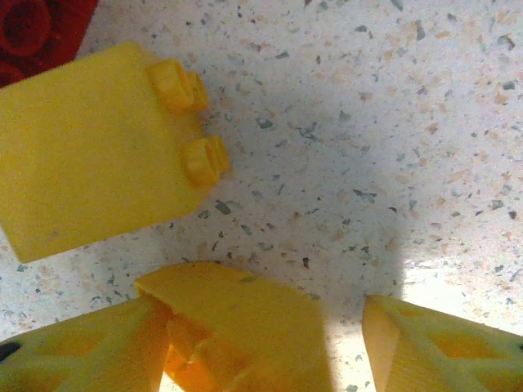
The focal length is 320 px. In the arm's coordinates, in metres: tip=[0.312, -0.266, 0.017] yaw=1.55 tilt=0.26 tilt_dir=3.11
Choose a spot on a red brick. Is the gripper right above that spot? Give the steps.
Red brick: pixel (33, 28)
Where the gripper would land: (265, 312)
Offset right in the picture ≈ -0.051 m
Offset up in the picture ≈ 0.074 m
Picture right, in the arm's axes = (cos(yaw), sin(yaw)) = (cos(1.55), sin(1.55)) = (0.021, 1.000)
Picture up, in the arm's axes = (-sin(yaw), cos(yaw)) = (-1.000, 0.021)
Move = offset right × picture right + offset up × picture up = -0.051 × (0.021, 1.000) + 0.074 × (-1.000, 0.021) = (-0.075, -0.049) m
New position = tip + move = (0.312, -0.266) + (-0.075, -0.049) = (0.237, -0.315) m
Distance to move = √((-0.075)² + (-0.049)²) = 0.090 m
Lined up (within 0.02 m)? 0.090 ≥ 0.02, so no
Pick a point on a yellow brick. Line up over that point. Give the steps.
Yellow brick: pixel (238, 319)
Where the gripper would land: (265, 312)
Offset right in the picture ≈ -0.006 m
Offset up in the picture ≈ 0.009 m, after correcting for the viewing angle (in raw pixels, the point is below the landing spot)
Picture right, in the arm's axes = (cos(yaw), sin(yaw)) = (cos(1.55), sin(1.55)) = (0.021, 1.000)
Picture up, in the arm's axes = (-sin(yaw), cos(yaw)) = (-1.000, 0.021)
Move = offset right × picture right + offset up × picture up = -0.006 × (0.021, 1.000) + 0.009 × (-1.000, 0.021) = (-0.009, -0.006) m
New position = tip + move = (0.312, -0.266) + (-0.009, -0.006) = (0.303, -0.272) m
Distance to move = √((-0.009)² + (-0.006)²) = 0.011 m
Lined up before the move (within 0.02 m)? 0.011 < 0.02, so yes
